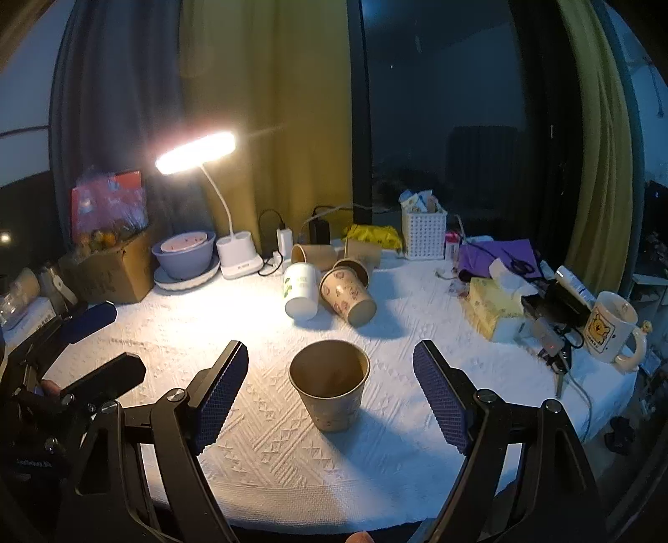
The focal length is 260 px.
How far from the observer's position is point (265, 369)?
32.5 cm

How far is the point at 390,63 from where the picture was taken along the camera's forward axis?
0.52 metres

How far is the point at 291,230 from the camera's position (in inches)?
24.58

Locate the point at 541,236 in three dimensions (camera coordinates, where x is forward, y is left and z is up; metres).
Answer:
(0.804, -0.885, 0.158)

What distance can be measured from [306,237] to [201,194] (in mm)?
284

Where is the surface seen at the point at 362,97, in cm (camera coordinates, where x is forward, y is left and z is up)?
(54.5, -8.1, 45.2)

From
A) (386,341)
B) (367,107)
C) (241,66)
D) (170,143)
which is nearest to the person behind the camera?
(386,341)

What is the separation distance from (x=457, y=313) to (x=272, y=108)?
564 mm

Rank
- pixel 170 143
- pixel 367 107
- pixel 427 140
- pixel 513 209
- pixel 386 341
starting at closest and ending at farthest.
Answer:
pixel 386 341, pixel 170 143, pixel 367 107, pixel 427 140, pixel 513 209

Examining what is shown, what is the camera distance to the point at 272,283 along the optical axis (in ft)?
1.77

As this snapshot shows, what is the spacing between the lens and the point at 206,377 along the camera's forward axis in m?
0.08

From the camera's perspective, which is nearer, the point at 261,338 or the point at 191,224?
the point at 261,338

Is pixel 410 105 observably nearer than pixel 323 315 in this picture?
No

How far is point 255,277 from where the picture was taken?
1.852ft

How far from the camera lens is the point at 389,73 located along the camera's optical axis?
1.733 ft

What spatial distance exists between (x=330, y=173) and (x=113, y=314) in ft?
1.71

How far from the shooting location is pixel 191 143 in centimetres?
36.4

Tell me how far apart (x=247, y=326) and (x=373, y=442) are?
27.5 centimetres

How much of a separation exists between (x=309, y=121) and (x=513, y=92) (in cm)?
89.3

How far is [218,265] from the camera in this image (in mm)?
570

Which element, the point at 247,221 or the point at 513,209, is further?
the point at 513,209

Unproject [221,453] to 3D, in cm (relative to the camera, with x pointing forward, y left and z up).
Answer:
(20.5, 11.6, -19.0)

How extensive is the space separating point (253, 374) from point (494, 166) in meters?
0.98
